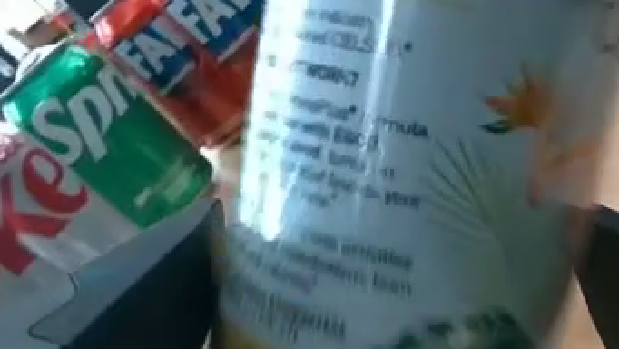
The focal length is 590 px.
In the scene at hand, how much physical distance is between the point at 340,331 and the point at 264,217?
0.056 ft

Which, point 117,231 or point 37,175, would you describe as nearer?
point 37,175

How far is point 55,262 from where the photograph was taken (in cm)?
32.6

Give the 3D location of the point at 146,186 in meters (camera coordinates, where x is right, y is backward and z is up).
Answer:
(-0.093, -0.346, -0.006)

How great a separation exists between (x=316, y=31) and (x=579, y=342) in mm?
283

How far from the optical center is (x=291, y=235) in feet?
0.243

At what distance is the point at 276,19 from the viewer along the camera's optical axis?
0.246 feet

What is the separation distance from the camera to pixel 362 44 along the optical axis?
0.220 ft

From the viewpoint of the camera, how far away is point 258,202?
7.7cm

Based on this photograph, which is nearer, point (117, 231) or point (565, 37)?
point (565, 37)

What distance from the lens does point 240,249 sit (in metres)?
0.082

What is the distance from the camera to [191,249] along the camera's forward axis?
88 millimetres

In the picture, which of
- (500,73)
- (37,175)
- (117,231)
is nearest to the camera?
(500,73)

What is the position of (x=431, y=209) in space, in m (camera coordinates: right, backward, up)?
(0.014, -0.069, -0.004)

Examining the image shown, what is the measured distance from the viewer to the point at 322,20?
69 millimetres

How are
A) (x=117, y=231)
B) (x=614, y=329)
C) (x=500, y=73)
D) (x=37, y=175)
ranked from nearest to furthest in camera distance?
(x=500, y=73) < (x=614, y=329) < (x=37, y=175) < (x=117, y=231)

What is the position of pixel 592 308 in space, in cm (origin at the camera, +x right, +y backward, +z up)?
(4.7, -9.6, -2.2)

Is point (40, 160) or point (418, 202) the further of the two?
point (40, 160)

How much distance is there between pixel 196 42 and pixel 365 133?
286 millimetres

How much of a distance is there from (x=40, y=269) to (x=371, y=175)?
0.297 meters

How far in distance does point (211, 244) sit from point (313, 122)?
0.033 m

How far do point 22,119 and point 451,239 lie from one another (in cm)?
30.6

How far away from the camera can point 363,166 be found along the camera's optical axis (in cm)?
6.9
